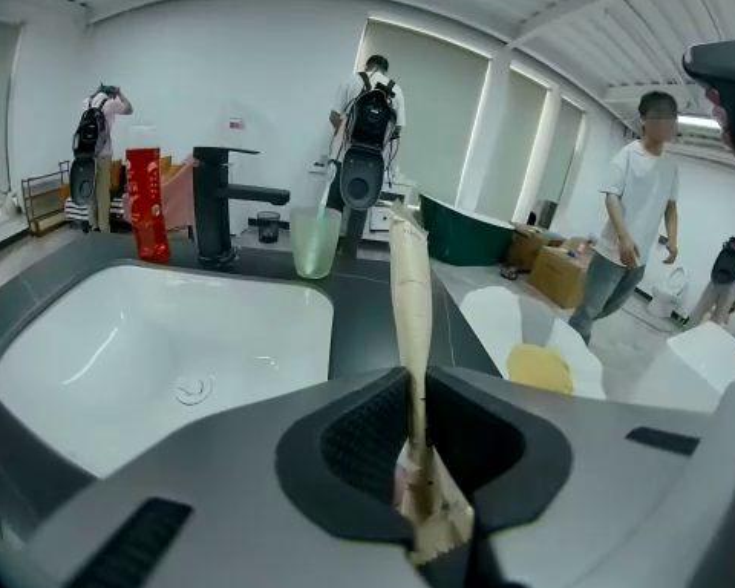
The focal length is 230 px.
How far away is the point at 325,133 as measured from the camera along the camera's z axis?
84.65 inches

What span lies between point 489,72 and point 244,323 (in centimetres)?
348.5

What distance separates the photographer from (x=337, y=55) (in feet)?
5.569

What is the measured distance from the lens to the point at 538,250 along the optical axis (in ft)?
7.276

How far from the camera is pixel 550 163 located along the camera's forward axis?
238.2cm

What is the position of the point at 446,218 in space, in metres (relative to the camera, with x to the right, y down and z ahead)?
(0.758, -0.737, 2.078)

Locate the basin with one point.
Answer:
(153, 357)

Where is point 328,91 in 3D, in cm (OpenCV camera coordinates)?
(-51.5, -208.2, 190.8)

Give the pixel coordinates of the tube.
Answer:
[411,300]

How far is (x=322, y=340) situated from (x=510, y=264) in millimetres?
2871

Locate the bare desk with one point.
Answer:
(372, 323)

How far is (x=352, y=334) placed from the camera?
0.281 meters

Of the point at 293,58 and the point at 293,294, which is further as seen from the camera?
the point at 293,58

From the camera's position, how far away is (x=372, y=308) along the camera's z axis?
32.3 centimetres

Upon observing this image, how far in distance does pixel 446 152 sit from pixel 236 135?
2.369 m

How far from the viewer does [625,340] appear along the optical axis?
1463mm

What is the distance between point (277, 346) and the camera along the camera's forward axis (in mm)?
263

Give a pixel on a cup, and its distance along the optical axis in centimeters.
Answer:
[313, 242], 32.7 centimeters

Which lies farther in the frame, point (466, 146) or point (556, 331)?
point (466, 146)

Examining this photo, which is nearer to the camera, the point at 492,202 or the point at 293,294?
the point at 293,294

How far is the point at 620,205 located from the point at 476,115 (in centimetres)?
239.7
